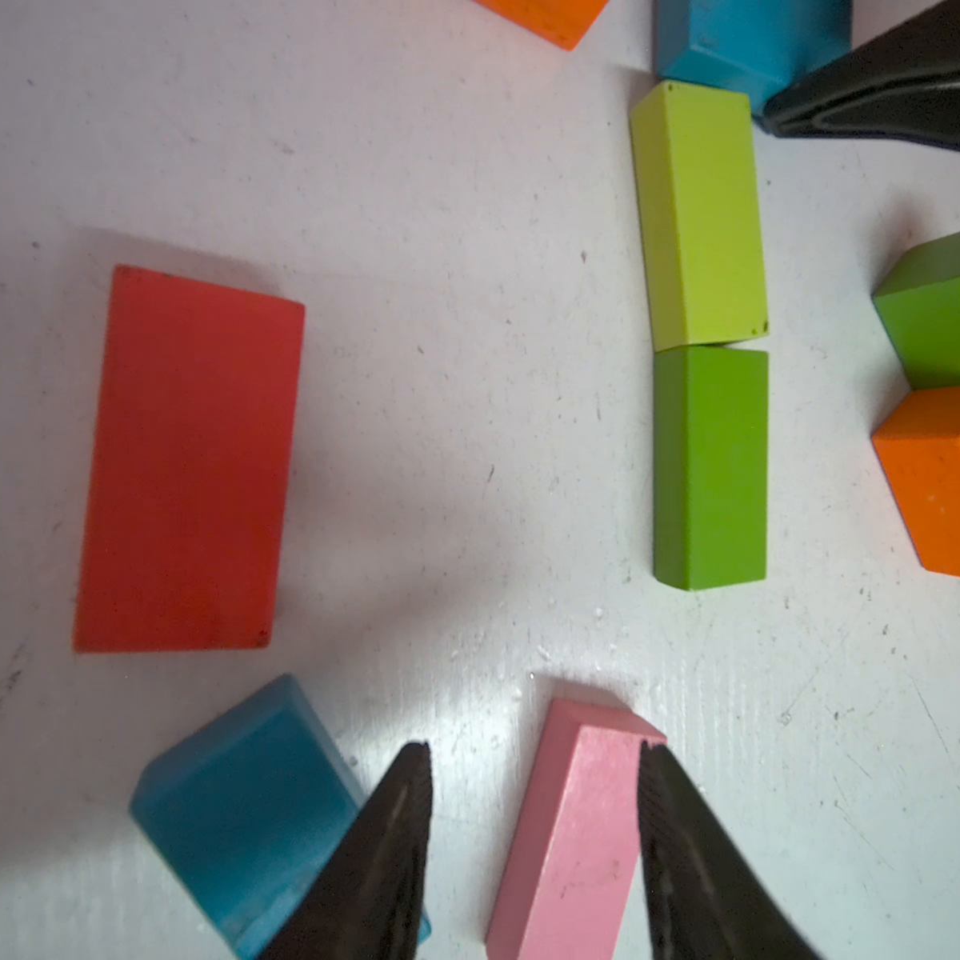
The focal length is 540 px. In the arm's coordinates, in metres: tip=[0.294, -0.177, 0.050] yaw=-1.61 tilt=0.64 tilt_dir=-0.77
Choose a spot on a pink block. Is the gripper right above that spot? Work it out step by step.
Pink block: at (578, 839)
Spot straight below the gripper: (460, 693)
Offset right in the picture ≈ 0.024 m
Offset up in the picture ≈ -0.033 m
Picture right, in the arm's axes = (cos(yaw), sin(yaw)) = (cos(-1.61), sin(-1.61)) = (-0.039, -0.999)
Picture up, in the arm's axes = (-sin(yaw), cos(yaw)) = (0.999, -0.039)
Move = offset right × picture right + offset up × picture up = 0.024 × (-0.039, -0.999) + (-0.033) × (0.999, -0.039) = (-0.034, -0.023) m
Target = tip + move = (0.294, -0.177) + (-0.034, -0.023) = (0.260, -0.200) m
Length of the move = √((-0.034)² + (-0.023)²) = 0.041 m
Lined up (within 0.02 m)? 0.041 ≥ 0.02, so no
